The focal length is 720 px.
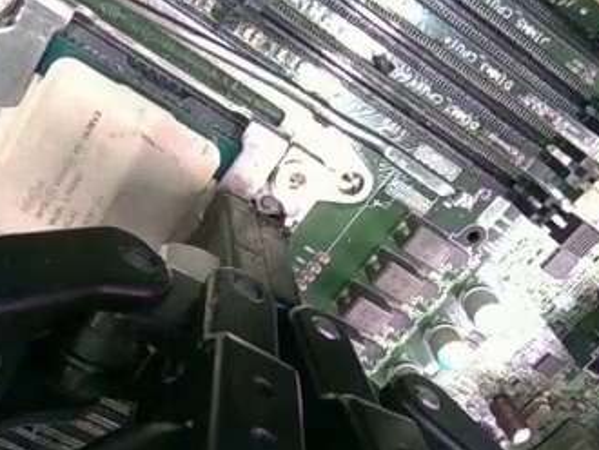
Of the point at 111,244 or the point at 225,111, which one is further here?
the point at 225,111

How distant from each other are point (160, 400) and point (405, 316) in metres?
0.09

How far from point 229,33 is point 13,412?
0.275ft

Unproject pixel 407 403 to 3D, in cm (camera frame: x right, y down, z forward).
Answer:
(1.8, 3.0, 12.1)

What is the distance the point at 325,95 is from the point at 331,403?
2.74 inches

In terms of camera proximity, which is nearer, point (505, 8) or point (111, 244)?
point (111, 244)

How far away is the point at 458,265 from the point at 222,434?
0.10 m

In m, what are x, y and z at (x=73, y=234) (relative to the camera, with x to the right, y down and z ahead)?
(-0.035, 0.001, 0.109)

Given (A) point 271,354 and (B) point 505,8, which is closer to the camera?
(A) point 271,354

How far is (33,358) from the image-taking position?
10.5 centimetres

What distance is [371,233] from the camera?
0.552 ft

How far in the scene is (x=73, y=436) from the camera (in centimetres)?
18.2

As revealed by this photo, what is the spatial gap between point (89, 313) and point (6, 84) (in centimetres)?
5.8

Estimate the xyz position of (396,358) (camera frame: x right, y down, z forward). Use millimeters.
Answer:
(24, 34, 185)

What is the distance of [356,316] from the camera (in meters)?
0.17

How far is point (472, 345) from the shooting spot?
0.18 metres

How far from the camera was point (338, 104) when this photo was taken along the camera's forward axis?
0.503 feet

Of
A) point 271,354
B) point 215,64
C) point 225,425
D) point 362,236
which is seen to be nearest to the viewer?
point 225,425

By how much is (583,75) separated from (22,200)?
0.383ft

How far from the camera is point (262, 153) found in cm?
14.9

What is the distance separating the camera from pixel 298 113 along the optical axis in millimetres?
153

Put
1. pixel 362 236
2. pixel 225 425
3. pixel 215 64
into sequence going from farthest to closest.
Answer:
pixel 362 236 → pixel 215 64 → pixel 225 425

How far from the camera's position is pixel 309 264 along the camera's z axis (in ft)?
0.56
